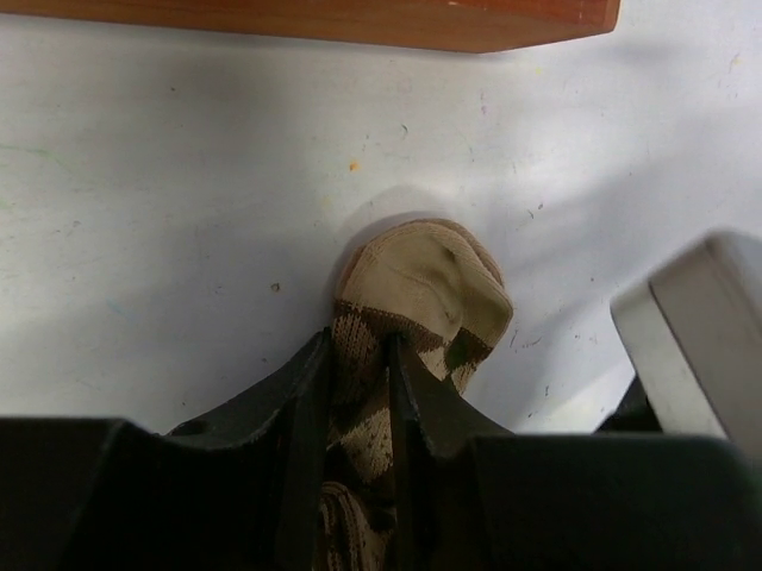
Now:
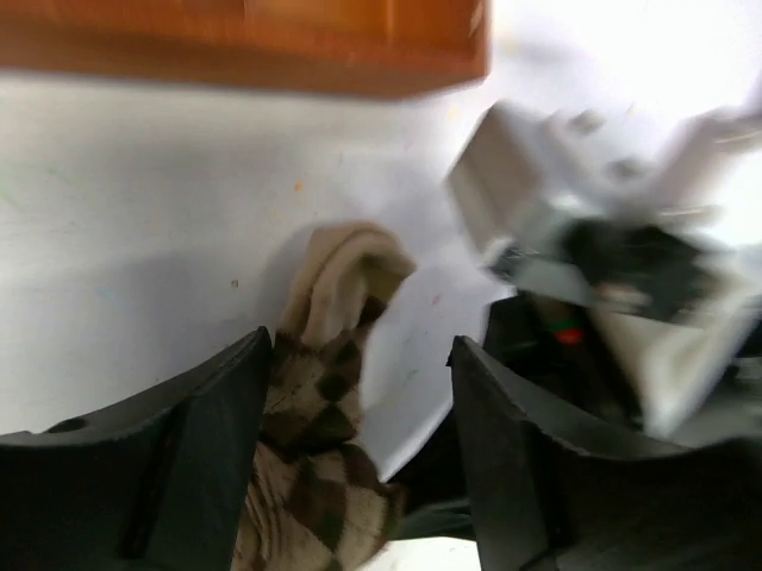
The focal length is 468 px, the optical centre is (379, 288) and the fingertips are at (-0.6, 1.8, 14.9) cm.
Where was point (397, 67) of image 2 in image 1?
[512, 12]
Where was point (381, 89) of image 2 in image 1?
[467, 40]
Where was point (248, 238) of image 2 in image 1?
[292, 230]
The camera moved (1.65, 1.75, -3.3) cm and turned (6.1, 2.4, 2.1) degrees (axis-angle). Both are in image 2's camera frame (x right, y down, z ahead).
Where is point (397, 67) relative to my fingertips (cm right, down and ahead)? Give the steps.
Same point in image 1: (512, 12)
Lens distortion: small
Corrected for the turn = (512, 12) rotated by (-6.1, -2.4, -2.1) degrees = (476, 74)
Parallax in x = 476 - 397 = 79 px
Pixels from centre = 476 - 379 = 97 px
Depth = (focal length × move right - pixels from centre × move ahead) / parallax = (468 × 1.65 - 97 × (-3.3)) / 79 = (772.2 - (-320.1)) / 79 = 1092.3 / 79 = 13.8 cm
Right of the camera = (x - centre x) × depth / focal length = (397 - 379) × 13.8 / 468 = 0.5 cm
Down from the camera = (y - centre y) × depth / focal length = (67 - 288) × 13.8 / 468 = -6.5 cm
From the fingertips = (right, down, depth) - fingertips = (0.5, -6.5, 13.8) - (-0.6, 1.8, 14.9) = (1.1, -8.3, -1.1) cm
Would the fingertips close on that exact spot? no
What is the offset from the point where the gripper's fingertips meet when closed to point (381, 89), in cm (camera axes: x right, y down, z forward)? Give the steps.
Same point in image 1: (467, 40)
Lens distortion: small
Corrected for the turn = (467, 40) rotated by (-6.1, -2.4, -2.1) degrees = (435, 99)
Parallax in x = 435 - 381 = 54 px
Pixels from centre = 435 - 379 = 56 px
Depth = (focal length × move right - pixels from centre × move ahead) / parallax = (468 × 1.65 - 56 × (-3.3)) / 54 = (772.2 - (-184.8)) / 54 = 957 / 54 = 17.7 cm
Right of the camera = (x - centre x) × depth / focal length = (381 - 379) × 17.7 / 468 = 0.1 cm
Down from the camera = (y - centre y) × depth / focal length = (89 - 288) × 17.7 / 468 = -7.5 cm
From the fingertips = (right, down, depth) - fingertips = (0.1, -7.5, 17.7) - (-0.6, 1.8, 14.9) = (0.7, -9.3, 2.8) cm
Would the fingertips close on that exact spot? no
